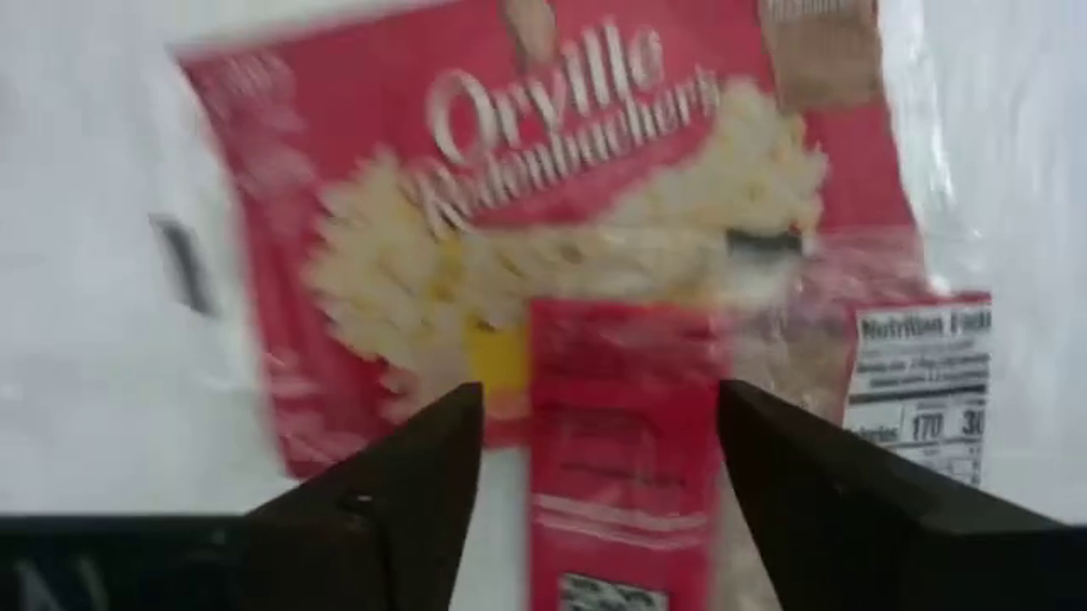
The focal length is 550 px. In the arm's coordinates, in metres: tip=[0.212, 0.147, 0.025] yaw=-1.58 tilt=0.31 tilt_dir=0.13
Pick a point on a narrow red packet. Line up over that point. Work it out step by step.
Narrow red packet: pixel (622, 443)
Where the gripper would land: (598, 398)
Error right in the image ≈ 0.005 m
Error up in the image ≈ -0.010 m
Image right, in the arm's axes = (cos(yaw), sin(yaw)) = (cos(-1.58), sin(-1.58)) = (-0.009, -1.000)
Image up, in the arm's axes = (-sin(yaw), cos(yaw)) = (1.000, -0.009)
Move = error right * image right + error up * image up = 0.005 * (-0.009, -1.000) + (-0.010) * (1.000, -0.009) = (-0.010, -0.005) m
Target = tip + move = (0.212, 0.147) + (-0.010, -0.005) = (0.202, 0.142) m
Distance to move = sqrt((-0.010)^2 + (-0.005)^2) = 0.011 m
Already lined up (within 0.02 m)? 0.011 < 0.02, so yes
